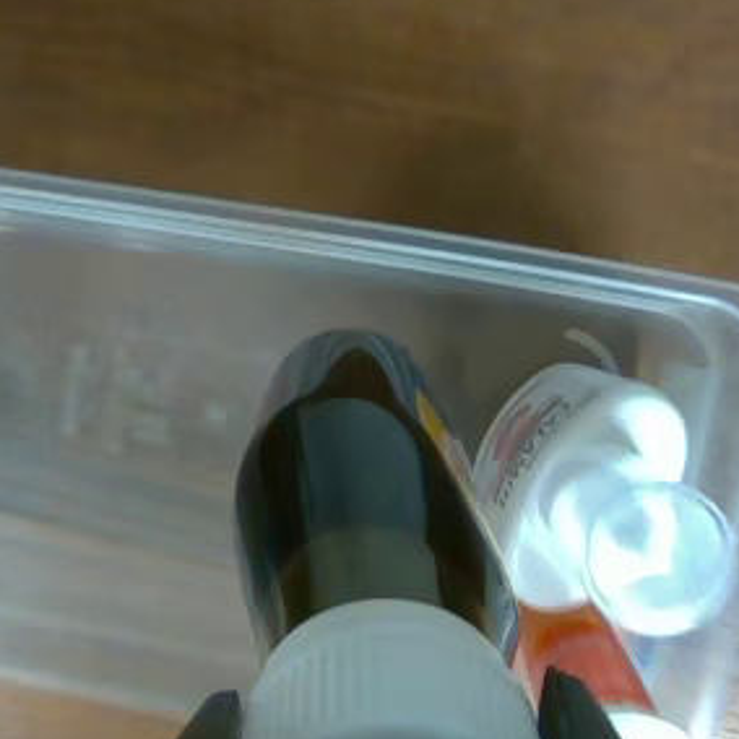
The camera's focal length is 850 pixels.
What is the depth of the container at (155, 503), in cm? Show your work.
Actual span ~ 19.9 cm
Edge pixels: (126, 704), (200, 200)
Apparent span = sqrt((200 - 126)**2 + (704 - 200)**2) = 509 px
Depth = focal length * actual span / apparent span = 850 * 19.9 / 509 = 33.2 cm
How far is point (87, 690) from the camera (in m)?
0.34
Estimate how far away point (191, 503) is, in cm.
32.2
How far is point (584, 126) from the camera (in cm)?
29.0
